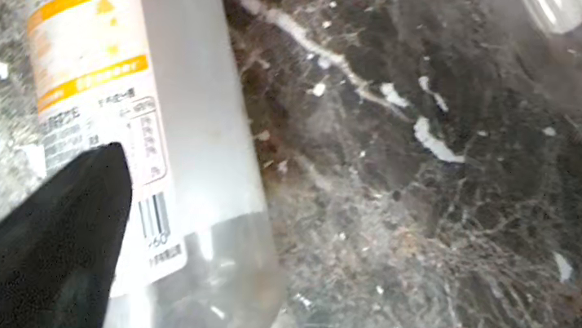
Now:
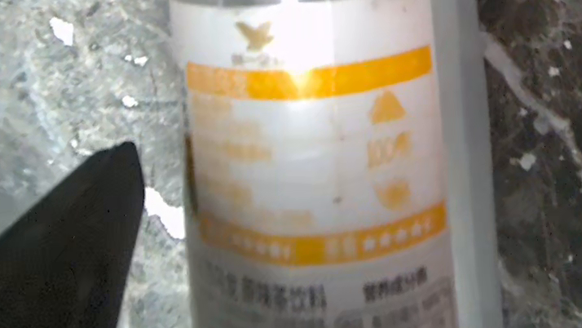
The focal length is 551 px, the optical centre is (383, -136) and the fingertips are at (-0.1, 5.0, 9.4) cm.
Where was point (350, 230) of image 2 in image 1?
[88, 72]
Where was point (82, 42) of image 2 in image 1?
[14, 74]
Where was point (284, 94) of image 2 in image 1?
[56, 10]
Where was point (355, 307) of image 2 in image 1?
[94, 112]
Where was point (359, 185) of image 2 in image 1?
[92, 48]
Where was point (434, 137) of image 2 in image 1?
[136, 19]
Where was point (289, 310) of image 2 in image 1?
[64, 124]
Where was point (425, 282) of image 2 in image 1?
[134, 97]
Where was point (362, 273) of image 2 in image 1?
[96, 95]
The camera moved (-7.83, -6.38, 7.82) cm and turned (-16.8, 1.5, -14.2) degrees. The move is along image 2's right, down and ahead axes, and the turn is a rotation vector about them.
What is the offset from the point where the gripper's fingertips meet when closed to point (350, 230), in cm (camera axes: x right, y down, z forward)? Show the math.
Match in image 1: (88, 72)
Lens distortion: small
Without the rotation = (88, 72) rotated by (16.8, -1.5, 14.2) degrees = (62, -172)
Parallax in y = -172 - 230 = -402 px
Pixels from centre = -172 - (-136) = -36 px
Depth = (focal length * move down - pixels from centre * move ahead) / parallax = (551 * (-6.38) - (-36) * 7.82) / (-402) = (-3515.38 - (-281.52)) / (-402) = -3233.86 / (-402) = 8.0 cm
Right of the camera ~ -0.5 cm
Down from the camera ~ 5.0 cm
From the fingertips = (right, down, depth) - fingertips = (-0.5, 5.0, 8.0) - (-0.1, 5.0, 9.4) = (-0.4, 0.0, -1.4) cm
Between the fingers? yes
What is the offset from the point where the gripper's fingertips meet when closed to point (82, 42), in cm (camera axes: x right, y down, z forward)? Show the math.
Match in image 1: (14, 74)
Lens distortion: small
Without the rotation = (14, 74) rotated by (16.8, -1.5, 14.2) degrees = (-11, -187)
Parallax in y = -187 - 42 = -229 px
Pixels from centre = -187 - (-136) = -51 px
Depth = (focal length * move down - pixels from centre * move ahead) / parallax = (551 * (-6.38) - (-51) * 7.82) / (-229) = (-3515.38 - (-398.82)) / (-229) = -3116.56 / (-229) = 13.6 cm
Right of the camera ~ -7.4 cm
Down from the camera ~ 4.1 cm
From the fingertips = (right, down, depth) - fingertips = (-7.4, 4.1, 13.6) - (-0.1, 5.0, 9.4) = (-7.3, -0.9, 4.2) cm
Between the fingers? no
